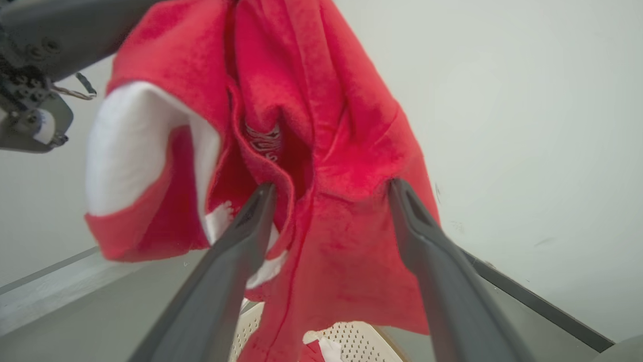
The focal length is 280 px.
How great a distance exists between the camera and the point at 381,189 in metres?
0.115

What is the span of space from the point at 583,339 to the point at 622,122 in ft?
1.719

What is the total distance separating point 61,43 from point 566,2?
0.735 metres

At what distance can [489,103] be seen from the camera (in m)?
0.660

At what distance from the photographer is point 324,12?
0.098m

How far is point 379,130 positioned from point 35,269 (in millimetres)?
928

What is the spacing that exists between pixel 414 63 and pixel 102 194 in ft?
2.643

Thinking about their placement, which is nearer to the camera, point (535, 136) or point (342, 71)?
point (342, 71)

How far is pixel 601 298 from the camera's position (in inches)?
24.63

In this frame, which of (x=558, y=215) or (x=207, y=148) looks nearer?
(x=207, y=148)

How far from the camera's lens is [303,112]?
108 mm

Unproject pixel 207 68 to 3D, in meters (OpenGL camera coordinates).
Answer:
(-0.038, 0.037, -0.093)

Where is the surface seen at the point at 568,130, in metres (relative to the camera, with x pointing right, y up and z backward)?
(0.498, 0.102, -0.572)

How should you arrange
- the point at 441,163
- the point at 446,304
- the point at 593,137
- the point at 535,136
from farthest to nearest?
the point at 441,163
the point at 535,136
the point at 593,137
the point at 446,304

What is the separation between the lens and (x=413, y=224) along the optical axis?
88mm

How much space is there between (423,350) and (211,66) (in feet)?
2.359

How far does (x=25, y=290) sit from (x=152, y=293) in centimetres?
30.0

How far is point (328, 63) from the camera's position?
102 millimetres

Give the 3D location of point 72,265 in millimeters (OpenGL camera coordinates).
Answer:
(-633, -216, -701)

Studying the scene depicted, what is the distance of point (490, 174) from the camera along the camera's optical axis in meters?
0.712

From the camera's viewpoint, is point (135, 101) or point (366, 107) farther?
point (366, 107)

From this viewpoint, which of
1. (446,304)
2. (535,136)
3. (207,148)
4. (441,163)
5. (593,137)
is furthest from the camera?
(441,163)

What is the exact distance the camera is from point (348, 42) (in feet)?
0.331
